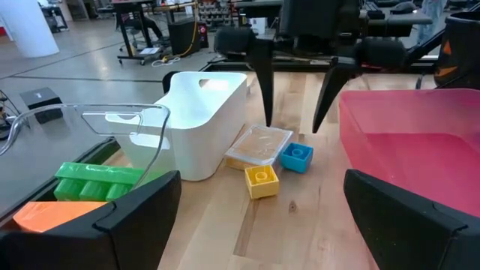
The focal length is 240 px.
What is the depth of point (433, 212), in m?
0.067
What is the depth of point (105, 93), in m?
2.970
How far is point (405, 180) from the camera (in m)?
0.284
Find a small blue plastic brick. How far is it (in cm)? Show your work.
Location: (295, 157)
Opposite edges: (282, 152), (311, 161)
Size in the image = √((311 - 282)² + (161 - 152)²) = 30 px
True size ≈ 3.7 cm
Depth = focal length · true size / size in the image = 240 · 3.7 / 30 = 29.6 cm
